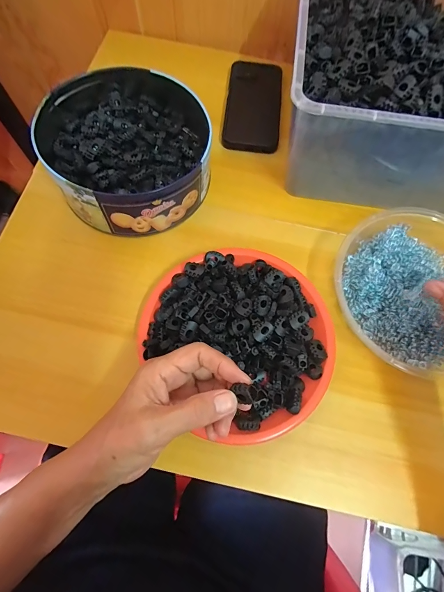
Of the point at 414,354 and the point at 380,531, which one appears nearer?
the point at 414,354

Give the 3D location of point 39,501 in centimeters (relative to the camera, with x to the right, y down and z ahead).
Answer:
(-13.5, 15.2, 22.8)

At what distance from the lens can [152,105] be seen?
1.380ft

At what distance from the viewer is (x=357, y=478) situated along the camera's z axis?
0.309 metres

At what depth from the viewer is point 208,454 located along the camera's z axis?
11.88 inches

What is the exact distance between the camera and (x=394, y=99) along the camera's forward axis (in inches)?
11.21

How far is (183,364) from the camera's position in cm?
24.1

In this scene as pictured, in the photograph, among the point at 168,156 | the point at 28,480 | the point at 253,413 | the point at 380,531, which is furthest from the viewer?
the point at 380,531

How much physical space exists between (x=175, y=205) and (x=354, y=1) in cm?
29.6

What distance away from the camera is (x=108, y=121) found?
0.373 m

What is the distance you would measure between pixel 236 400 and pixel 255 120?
1.245 ft

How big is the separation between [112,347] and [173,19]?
502mm

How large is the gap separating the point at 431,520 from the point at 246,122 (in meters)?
0.504

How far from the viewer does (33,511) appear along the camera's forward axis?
22.9cm

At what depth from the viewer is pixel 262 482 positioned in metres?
0.306

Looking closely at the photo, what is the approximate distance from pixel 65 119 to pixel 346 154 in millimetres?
333

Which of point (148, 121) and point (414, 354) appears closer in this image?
point (414, 354)

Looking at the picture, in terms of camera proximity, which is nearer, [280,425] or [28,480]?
[28,480]

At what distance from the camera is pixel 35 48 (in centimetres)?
55.7

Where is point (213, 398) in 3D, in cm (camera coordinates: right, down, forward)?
(-0.7, 7.6, 23.1)

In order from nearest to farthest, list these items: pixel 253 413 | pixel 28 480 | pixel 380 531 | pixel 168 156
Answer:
pixel 28 480 → pixel 253 413 → pixel 168 156 → pixel 380 531

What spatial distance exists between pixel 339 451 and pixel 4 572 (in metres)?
0.304

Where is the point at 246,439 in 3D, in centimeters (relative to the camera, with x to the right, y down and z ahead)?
(2.2, 13.3, 28.7)
